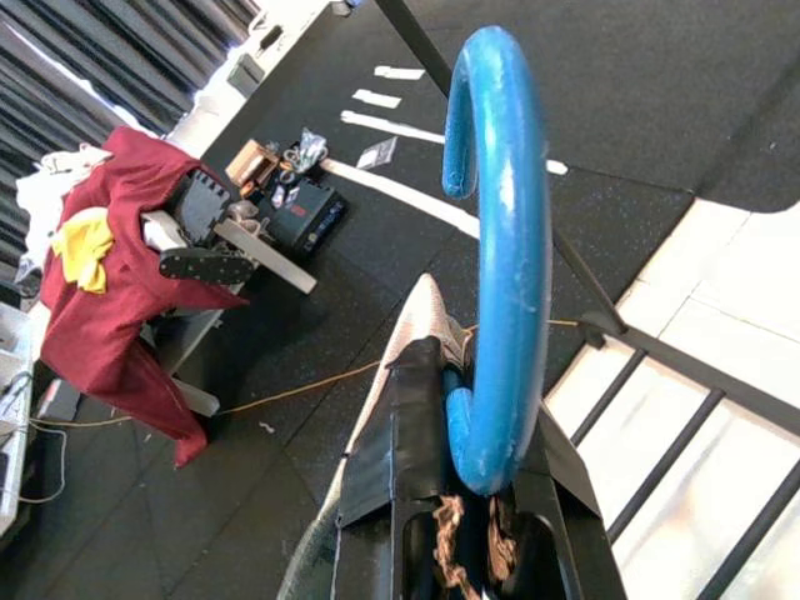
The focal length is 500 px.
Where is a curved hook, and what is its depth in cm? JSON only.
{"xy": [493, 111], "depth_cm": 5.5}
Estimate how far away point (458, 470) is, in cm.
6.4
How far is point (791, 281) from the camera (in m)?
0.722
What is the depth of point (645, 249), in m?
0.866
